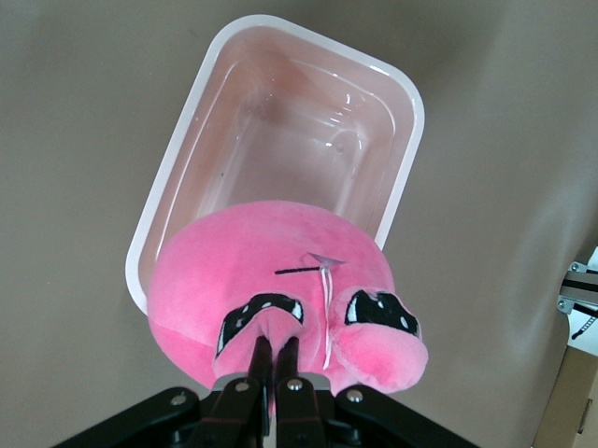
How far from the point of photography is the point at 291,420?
0.093 metres

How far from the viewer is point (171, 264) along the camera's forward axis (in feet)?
0.742

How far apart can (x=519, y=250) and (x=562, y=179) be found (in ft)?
0.411

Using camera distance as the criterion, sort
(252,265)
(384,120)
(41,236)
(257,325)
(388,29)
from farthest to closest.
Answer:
(388,29) > (41,236) > (384,120) > (252,265) > (257,325)

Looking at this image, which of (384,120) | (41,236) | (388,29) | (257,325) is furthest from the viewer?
(388,29)

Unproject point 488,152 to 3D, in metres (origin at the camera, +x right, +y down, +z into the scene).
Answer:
(0.273, -0.107, 0.524)

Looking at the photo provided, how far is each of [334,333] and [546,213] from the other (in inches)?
19.95

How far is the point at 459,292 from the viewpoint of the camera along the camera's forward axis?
52.2cm

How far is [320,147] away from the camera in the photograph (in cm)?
49.4

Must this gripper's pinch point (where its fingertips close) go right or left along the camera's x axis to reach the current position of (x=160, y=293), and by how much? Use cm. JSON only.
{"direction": "left", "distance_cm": 7.4}

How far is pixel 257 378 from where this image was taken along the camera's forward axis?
12.6 centimetres

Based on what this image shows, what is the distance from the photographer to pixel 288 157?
1.610 feet

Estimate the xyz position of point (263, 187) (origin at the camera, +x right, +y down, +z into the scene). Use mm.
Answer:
(-50, -52, 487)

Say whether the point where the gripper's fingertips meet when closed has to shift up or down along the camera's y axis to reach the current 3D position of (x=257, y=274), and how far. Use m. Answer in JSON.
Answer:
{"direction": "up", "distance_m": 0.032}

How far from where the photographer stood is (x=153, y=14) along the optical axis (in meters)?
0.476

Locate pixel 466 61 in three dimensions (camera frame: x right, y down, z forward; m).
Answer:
(0.240, -0.239, 0.520)

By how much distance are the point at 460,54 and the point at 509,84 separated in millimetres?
87

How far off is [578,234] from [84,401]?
73.9 cm

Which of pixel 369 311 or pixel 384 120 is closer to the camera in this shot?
pixel 369 311

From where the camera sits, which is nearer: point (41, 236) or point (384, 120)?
point (384, 120)

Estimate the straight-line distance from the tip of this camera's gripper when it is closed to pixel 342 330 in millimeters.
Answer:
33

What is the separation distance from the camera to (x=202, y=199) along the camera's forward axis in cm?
46.6

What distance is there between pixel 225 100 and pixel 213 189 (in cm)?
11.4

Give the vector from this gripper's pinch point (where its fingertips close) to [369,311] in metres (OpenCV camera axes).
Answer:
(0.044, -0.018, 0.011)

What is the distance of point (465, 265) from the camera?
1.713 ft

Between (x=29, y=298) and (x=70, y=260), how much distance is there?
0.070 meters

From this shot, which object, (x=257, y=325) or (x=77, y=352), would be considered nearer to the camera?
(x=257, y=325)
